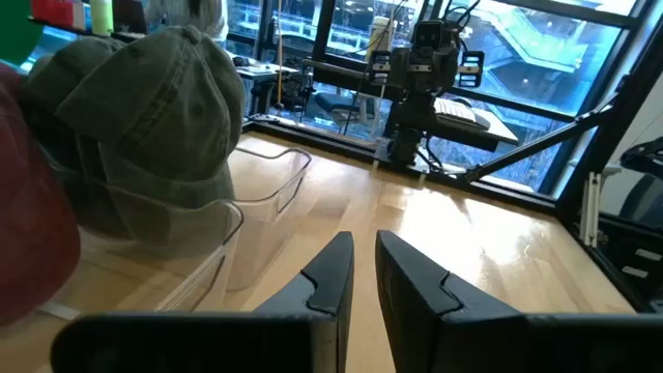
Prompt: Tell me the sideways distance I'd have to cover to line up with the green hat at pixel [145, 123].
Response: About 16.9 cm left.

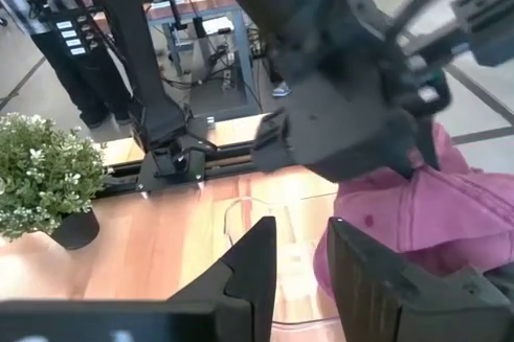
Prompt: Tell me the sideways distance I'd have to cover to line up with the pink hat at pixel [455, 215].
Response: About 12.8 cm right.

